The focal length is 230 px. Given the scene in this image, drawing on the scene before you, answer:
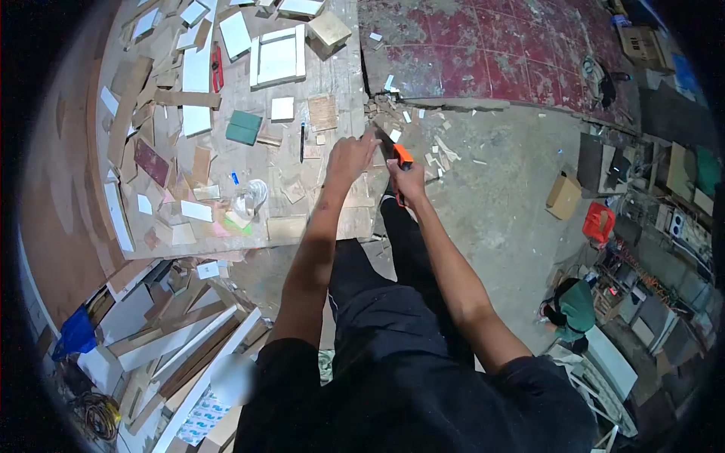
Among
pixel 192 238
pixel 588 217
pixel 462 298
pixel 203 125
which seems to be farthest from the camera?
pixel 588 217

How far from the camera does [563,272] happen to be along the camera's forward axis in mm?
1759

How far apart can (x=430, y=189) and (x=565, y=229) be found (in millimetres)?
1388

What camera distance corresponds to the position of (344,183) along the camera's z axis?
0.473 m

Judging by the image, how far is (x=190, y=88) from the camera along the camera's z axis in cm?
36.9

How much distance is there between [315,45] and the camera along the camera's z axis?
1.329ft

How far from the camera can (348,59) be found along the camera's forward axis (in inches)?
17.21

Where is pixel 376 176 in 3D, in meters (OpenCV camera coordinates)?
(0.005, -0.328, 1.296)

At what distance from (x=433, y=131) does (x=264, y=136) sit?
98.0 cm

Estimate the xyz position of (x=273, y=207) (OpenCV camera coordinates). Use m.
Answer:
(-0.275, -0.072, 0.583)

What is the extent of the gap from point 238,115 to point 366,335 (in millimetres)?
585

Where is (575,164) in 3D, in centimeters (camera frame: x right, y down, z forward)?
(158.9, -55.9, 126.8)

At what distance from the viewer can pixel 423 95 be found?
98.7 centimetres

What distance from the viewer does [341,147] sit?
1.559ft

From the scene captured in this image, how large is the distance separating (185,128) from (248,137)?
0.720ft

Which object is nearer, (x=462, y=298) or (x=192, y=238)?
(x=462, y=298)

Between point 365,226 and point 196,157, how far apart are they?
531 millimetres

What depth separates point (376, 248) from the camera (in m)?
1.450

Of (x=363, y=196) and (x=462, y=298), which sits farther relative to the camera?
(x=363, y=196)

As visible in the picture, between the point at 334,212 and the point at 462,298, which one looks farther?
the point at 334,212

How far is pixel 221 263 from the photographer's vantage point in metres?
1.412

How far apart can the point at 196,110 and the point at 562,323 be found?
2.904 meters

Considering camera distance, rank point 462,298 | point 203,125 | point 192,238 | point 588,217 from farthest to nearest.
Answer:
point 588,217 → point 192,238 → point 203,125 → point 462,298
